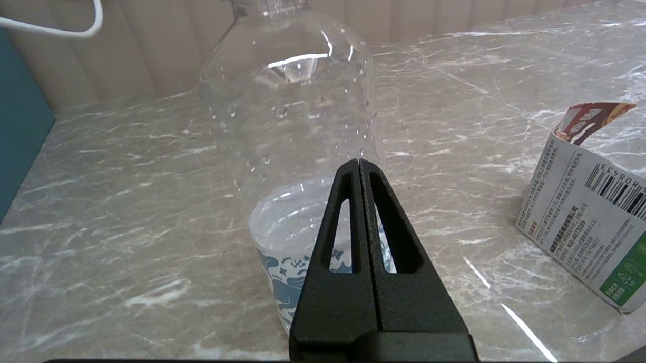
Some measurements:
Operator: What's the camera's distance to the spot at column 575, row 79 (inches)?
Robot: 17.0 in.
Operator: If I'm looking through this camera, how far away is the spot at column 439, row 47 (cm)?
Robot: 56.2 cm.
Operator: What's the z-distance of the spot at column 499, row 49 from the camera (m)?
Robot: 0.539 m.
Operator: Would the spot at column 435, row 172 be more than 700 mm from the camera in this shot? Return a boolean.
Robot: False
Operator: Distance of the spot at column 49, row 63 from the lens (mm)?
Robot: 431 mm.
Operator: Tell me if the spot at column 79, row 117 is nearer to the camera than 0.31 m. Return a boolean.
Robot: False
